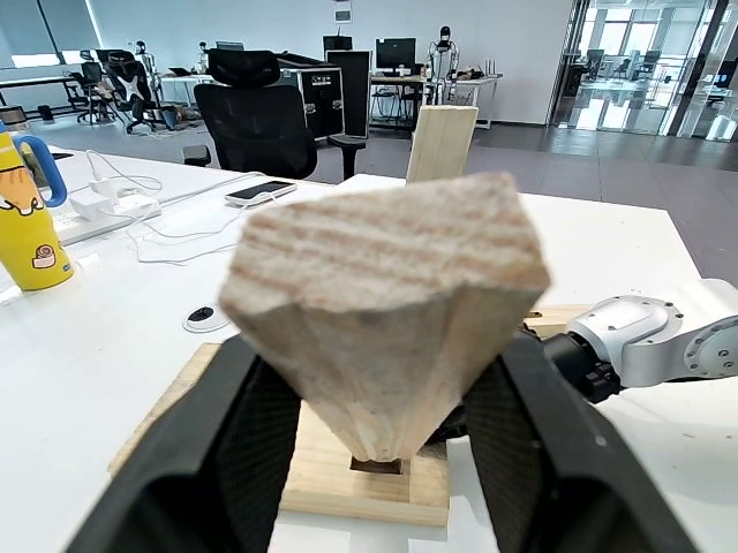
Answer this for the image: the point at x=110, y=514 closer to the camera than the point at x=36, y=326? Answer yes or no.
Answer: Yes
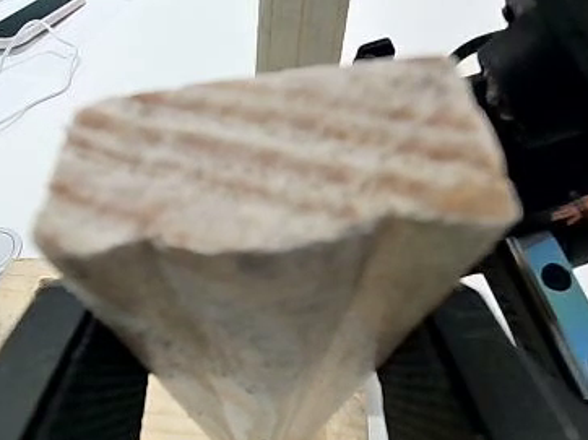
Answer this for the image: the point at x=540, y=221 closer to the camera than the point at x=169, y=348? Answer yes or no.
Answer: No
